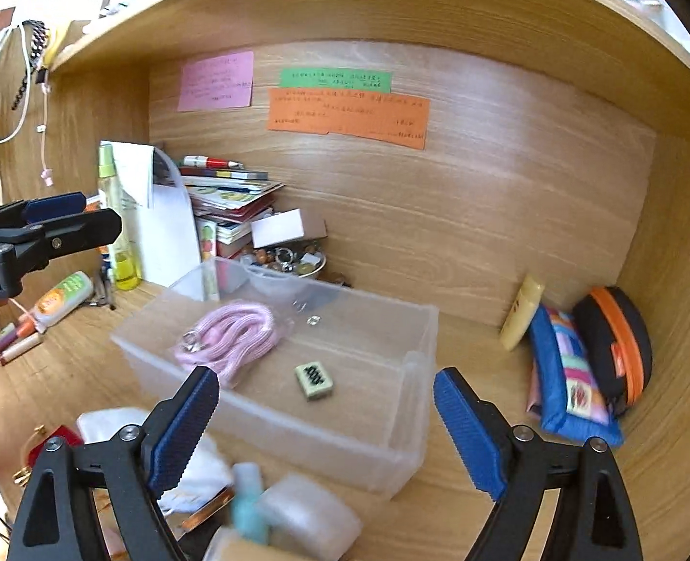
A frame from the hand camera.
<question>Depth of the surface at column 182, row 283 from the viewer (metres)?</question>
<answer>0.279</answer>
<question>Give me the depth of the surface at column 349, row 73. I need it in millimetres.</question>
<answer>300</answer>
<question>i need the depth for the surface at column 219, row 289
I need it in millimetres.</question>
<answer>349</answer>
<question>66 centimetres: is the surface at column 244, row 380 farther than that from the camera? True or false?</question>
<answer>false</answer>
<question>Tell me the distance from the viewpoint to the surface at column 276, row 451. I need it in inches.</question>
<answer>7.9</answer>
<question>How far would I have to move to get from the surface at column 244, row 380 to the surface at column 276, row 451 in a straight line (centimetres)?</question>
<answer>9.1</answer>
